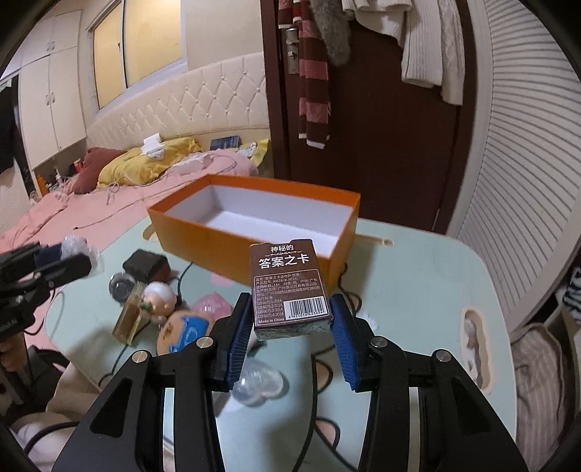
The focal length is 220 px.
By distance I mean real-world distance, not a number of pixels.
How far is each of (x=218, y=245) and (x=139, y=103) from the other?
4.506ft

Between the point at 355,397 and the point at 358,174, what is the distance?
2.736 feet

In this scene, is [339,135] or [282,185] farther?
[339,135]

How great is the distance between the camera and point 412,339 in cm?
16.7

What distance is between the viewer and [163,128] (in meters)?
0.985

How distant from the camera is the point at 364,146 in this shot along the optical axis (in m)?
0.754

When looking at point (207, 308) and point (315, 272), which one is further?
point (207, 308)

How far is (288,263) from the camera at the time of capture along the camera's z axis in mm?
121

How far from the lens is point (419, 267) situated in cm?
23.8

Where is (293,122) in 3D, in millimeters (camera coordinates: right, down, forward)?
(17, -477, 789)

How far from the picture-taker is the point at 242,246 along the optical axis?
0.191 m

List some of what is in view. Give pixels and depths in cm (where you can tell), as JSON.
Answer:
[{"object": "amber bottle", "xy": [129, 318], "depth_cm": 17.1}, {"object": "brown card box", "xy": [288, 286], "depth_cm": 11.1}, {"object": "plush bear", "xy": [185, 326], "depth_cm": 15.2}, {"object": "black pouch", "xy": [146, 267], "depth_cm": 21.3}, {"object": "small glass jar", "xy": [121, 286]}, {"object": "pale green table", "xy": [417, 275], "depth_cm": 22.8}]

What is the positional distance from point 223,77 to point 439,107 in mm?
859

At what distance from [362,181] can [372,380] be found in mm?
879

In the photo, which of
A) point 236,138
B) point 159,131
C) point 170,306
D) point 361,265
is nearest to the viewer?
point 170,306

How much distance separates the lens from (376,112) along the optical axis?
65.4 cm

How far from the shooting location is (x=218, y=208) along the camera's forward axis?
14.11 inches

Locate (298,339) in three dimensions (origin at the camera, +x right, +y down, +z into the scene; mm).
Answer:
(8, 81, 178)
